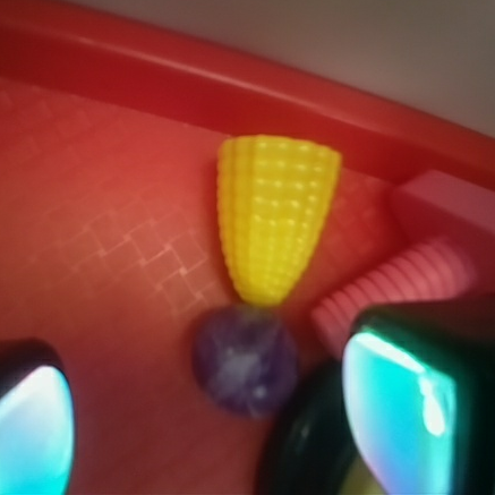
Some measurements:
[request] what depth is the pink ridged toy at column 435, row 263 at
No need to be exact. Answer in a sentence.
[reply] Along the camera's viewing axis, the pink ridged toy at column 435, row 263 is 10 centimeters out.
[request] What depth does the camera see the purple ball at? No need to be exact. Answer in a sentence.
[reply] Relative to the camera, the purple ball sits at a depth of 8 centimeters.
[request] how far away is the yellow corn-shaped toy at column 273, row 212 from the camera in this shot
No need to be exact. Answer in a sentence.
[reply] The yellow corn-shaped toy at column 273, row 212 sits 9 centimeters from the camera.
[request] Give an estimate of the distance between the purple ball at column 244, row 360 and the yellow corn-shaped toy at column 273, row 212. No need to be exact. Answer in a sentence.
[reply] distance from the purple ball to the yellow corn-shaped toy at column 273, row 212 is roughly 4 centimeters
